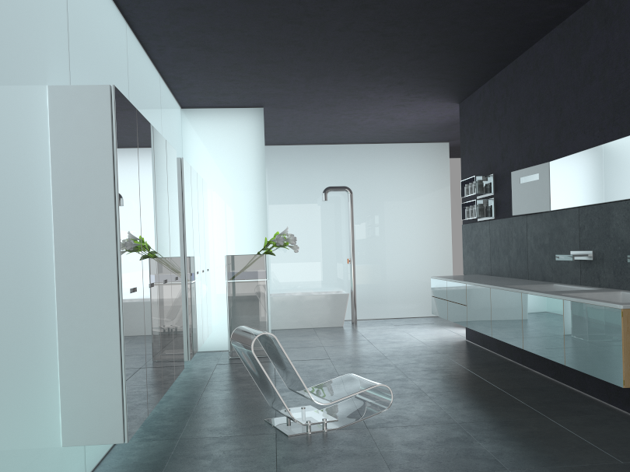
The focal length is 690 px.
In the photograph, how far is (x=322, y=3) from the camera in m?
6.44

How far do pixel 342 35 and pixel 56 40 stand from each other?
3572 millimetres

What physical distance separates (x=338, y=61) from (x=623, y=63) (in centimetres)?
348

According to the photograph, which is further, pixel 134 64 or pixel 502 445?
pixel 134 64

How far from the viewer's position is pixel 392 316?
1477 cm

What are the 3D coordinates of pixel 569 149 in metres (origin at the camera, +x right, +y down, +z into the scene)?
(2.60, -0.88, 6.99)

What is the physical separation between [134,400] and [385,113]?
322 inches

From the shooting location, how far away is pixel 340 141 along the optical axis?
14458mm

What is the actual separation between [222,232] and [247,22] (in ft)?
14.5

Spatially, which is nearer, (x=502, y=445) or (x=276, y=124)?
(x=502, y=445)

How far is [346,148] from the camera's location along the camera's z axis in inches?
583

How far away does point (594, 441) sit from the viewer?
5.10m

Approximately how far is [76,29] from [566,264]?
5.07 m

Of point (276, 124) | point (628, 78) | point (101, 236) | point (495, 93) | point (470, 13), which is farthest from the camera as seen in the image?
point (276, 124)

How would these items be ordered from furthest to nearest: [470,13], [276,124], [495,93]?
[276,124]
[495,93]
[470,13]

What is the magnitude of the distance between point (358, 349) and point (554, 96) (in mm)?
4794

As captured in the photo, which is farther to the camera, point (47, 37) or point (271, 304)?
point (271, 304)

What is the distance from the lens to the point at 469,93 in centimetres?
1031

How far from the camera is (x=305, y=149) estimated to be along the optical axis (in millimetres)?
14738

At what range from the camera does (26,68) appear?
3949mm

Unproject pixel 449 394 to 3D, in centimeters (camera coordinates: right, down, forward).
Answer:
(138, 162, 694)

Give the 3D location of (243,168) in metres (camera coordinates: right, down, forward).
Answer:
(-1.12, -1.05, 10.82)

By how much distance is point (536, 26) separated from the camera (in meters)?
7.21
